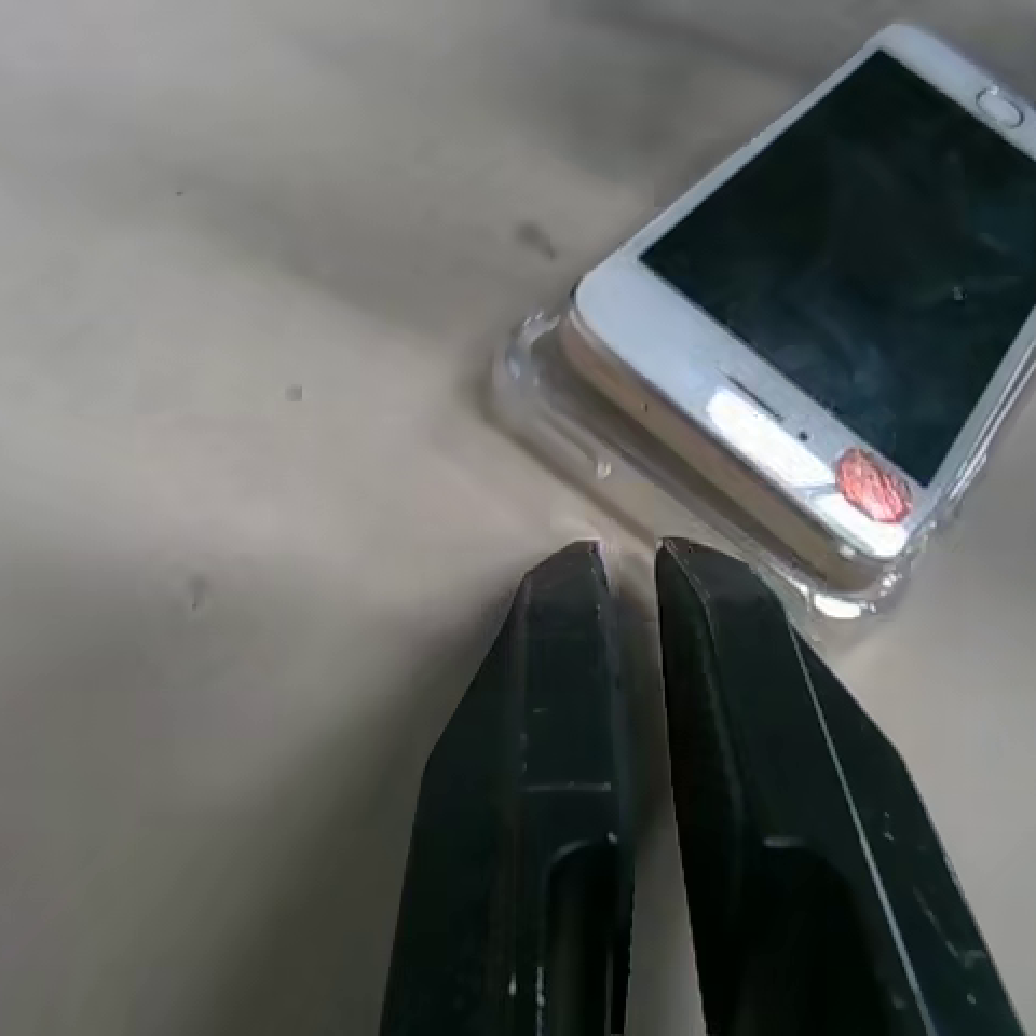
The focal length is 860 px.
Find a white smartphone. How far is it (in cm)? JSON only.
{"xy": [821, 324], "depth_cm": 11.8}
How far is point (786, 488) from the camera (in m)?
0.10
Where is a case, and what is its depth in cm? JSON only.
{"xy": [547, 404], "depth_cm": 11.5}
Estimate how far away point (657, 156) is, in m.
0.15
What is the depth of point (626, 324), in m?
0.11
